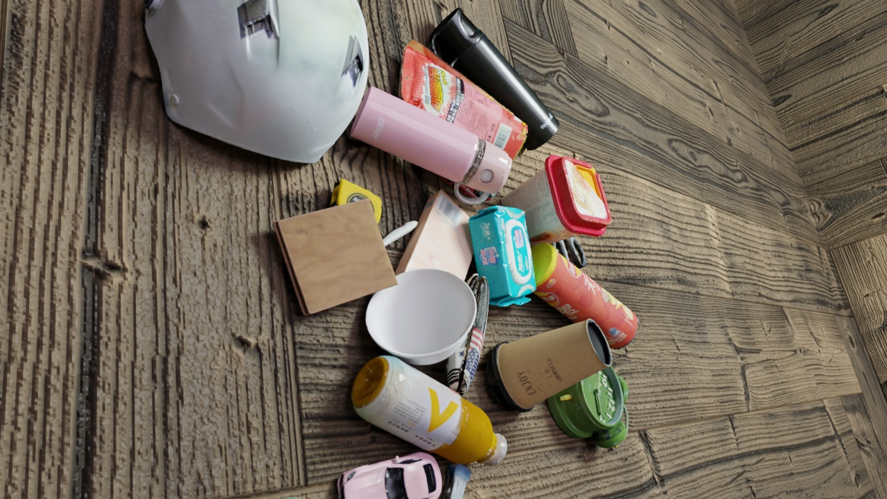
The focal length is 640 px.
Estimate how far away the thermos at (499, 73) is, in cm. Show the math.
Opposite edges: (439, 23), (550, 138)
Real span parallel to the image plane ≈ 25.1 cm
Span in the image = √((550 − 439)² + (138 − 23)²) = 160 px
Distance = focal length × real span ÷ span in the image = 640 × 25.1 ÷ 160 = 100.4 cm
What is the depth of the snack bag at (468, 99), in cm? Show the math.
Opposite edges: (401, 62), (520, 151)
Real span parallel to the image plane ≈ 21.3 cm
Span in the image = √((520 − 401)² + (151 − 62)²) = 149 px
Distance = focal length × real span ÷ span in the image = 640 × 21.3 ÷ 149 = 91.5 cm
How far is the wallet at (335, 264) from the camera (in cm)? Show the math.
Opposite edges: (287, 269), (381, 236)
Real span parallel to the image plane ≈ 10.4 cm
Span in the image = √((381 − 287)² + (269 − 236)²) = 100 px
Distance = focal length × real span ÷ span in the image = 640 × 10.4 ÷ 100 = 66.6 cm
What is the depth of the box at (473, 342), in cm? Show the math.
Opposite edges: (484, 276), (455, 391)
Real span parallel to the image plane ≈ 14.0 cm
Span in the image = √((484 − 455)² + (391 − 276)²) = 119 px
Distance = focal length × real span ÷ span in the image = 640 × 14.0 ÷ 119 = 75.3 cm
